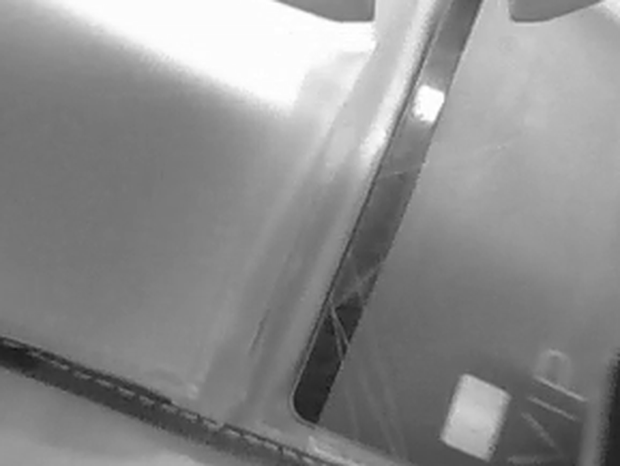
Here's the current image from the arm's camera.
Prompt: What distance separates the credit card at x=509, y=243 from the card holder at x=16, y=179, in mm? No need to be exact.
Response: 76 mm.

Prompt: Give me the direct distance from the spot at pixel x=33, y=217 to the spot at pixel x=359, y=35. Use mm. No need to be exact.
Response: 59 mm.

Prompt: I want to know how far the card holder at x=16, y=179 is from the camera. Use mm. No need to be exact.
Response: 122 mm.

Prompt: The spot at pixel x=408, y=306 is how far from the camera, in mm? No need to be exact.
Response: 133 mm.

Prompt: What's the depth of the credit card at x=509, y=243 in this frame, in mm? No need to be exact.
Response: 141 mm.

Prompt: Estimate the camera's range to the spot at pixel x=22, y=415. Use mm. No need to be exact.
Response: 114 mm.

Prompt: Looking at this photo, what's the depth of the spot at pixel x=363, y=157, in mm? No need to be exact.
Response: 137 mm.

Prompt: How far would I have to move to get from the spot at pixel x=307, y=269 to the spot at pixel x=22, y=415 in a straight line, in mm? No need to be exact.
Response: 44 mm.

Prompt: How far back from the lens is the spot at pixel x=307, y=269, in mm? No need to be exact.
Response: 130 mm.

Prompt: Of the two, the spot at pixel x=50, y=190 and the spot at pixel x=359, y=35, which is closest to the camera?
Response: The spot at pixel x=50, y=190.

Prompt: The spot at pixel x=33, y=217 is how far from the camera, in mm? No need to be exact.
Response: 121 mm.

